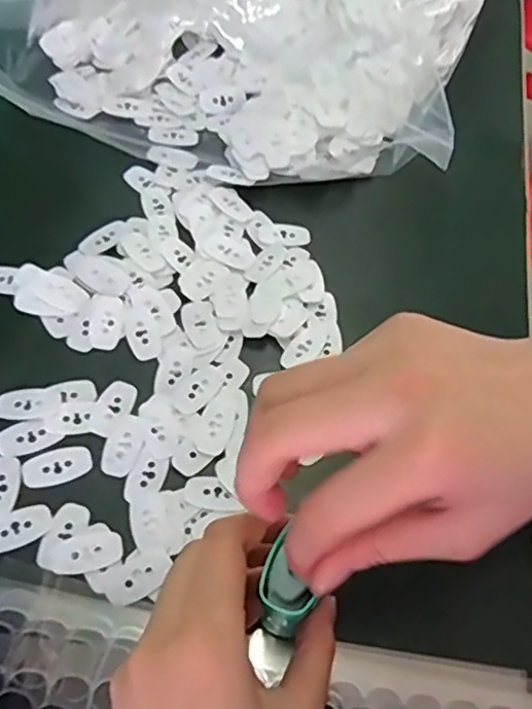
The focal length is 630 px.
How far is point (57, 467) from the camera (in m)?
0.298
